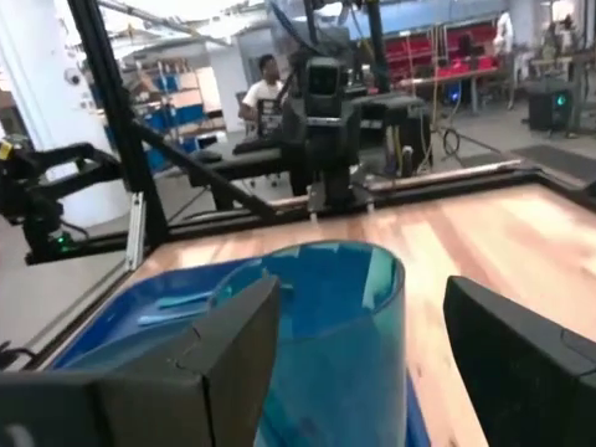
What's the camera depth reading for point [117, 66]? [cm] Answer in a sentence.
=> The camera's distance to point [117, 66] comes out to 73.0 centimetres.
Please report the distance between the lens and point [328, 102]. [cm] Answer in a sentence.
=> The z-distance from the camera to point [328, 102] is 57.4 centimetres.
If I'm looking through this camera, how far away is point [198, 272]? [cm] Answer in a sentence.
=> Point [198, 272] is at a depth of 60.0 centimetres.
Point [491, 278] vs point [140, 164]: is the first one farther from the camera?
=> No
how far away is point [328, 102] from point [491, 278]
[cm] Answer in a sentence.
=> The distance from point [491, 278] to point [328, 102] is 32.0 centimetres.
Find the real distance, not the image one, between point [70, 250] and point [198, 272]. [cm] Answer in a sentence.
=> The Euclidean distance from point [70, 250] to point [198, 272] measures 37.1 centimetres.
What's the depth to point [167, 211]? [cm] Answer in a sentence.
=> Looking through the camera, point [167, 211] is about 89.3 centimetres away.
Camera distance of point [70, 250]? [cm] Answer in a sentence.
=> The camera's distance to point [70, 250] comes out to 81.8 centimetres.
